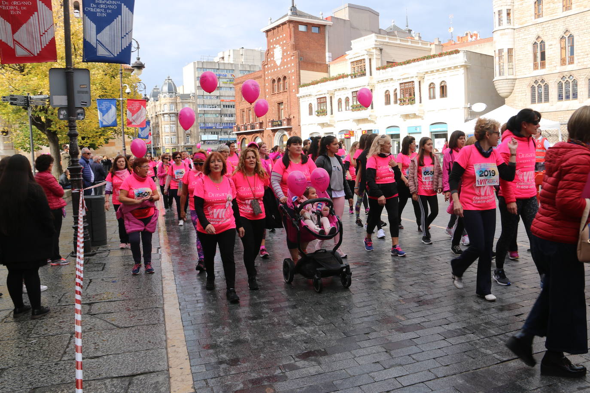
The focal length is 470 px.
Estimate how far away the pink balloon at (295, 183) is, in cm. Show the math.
Edges: (297, 170), (297, 196)
Actual size ≈ 32.7 cm
Size in the image = 196 - 170 = 26 px
Depth = focal length × actual size / size in the image = 470 × 32.7 / 26 = 591.1 cm
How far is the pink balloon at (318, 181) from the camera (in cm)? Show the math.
Edges: (321, 167), (321, 192)
Actual size ≈ 32.3 cm
Size in the image = 192 - 167 = 25 px
Depth = focal length × actual size / size in the image = 470 × 32.3 / 25 = 607.2 cm
